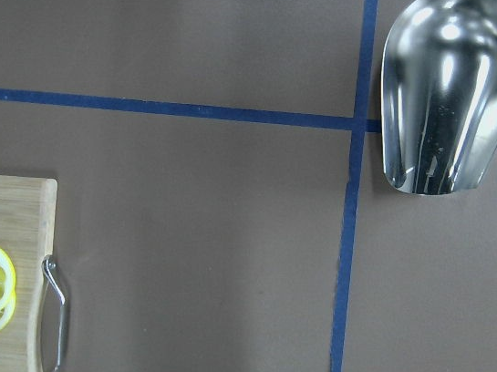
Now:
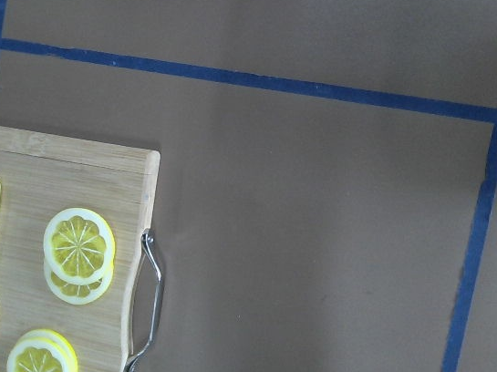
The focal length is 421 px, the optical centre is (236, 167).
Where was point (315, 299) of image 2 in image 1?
[214, 304]
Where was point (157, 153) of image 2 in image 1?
[53, 181]
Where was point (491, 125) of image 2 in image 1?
[350, 132]
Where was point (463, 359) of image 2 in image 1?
[347, 342]
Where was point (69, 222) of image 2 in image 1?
out of view
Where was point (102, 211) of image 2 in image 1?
[0, 242]
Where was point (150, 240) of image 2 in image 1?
[52, 265]
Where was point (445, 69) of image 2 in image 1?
[307, 87]
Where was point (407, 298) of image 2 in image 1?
[294, 293]
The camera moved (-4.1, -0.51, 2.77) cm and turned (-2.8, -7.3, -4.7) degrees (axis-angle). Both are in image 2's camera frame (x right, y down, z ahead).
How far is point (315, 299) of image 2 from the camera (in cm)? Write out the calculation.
Same point in image 1: (214, 304)
Lens distortion: small
Without the rotation = (214, 304) rotated by (2.8, 7.3, 4.7) degrees = (257, 282)
Disparity in x = 257 - 315 = -58 px
Pixels from centre = 257 - 236 = 21 px
Depth = (focal length · move right - pixels from centre · move ahead) / disparity = (421 · (-4.1) - 21 · 2.77) / (-58) = (-1726.1 - 58.17) / (-58) = -1784.27 / (-58) = 30.8 cm
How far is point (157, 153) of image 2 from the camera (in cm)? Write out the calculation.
Same point in image 1: (53, 181)
Lens distortion: small
Without the rotation = (53, 181) rotated by (2.8, 7.3, 4.7) degrees = (114, 148)
Disparity in x = 114 - 157 = -43 px
Pixels from centre = 114 - 236 = -122 px
Depth = (focal length · move right - pixels from centre · move ahead) / disparity = (421 · (-4.1) - (-122) · 2.77) / (-43) = (-1726.1 - (-337.94)) / (-43) = -1388.16 / (-43) = 32.3 cm
